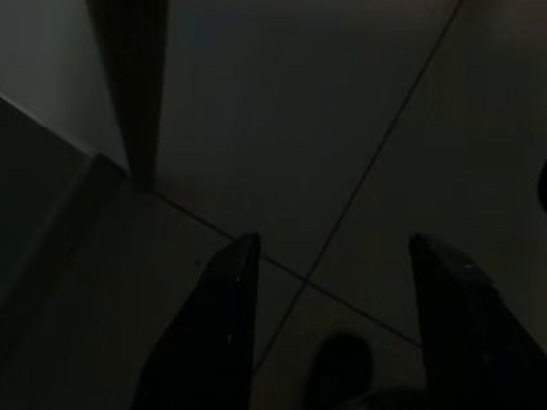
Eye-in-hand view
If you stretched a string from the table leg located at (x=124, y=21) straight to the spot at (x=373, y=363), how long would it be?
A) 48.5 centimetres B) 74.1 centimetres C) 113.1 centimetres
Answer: A
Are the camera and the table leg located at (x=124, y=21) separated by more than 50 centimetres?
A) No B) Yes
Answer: A
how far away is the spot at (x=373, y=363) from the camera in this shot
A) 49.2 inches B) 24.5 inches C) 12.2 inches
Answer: B
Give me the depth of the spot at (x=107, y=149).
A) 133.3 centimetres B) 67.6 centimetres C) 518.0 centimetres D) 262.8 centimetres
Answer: B
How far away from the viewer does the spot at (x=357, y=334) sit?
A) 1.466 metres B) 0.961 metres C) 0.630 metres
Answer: C
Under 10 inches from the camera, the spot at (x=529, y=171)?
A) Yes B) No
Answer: B
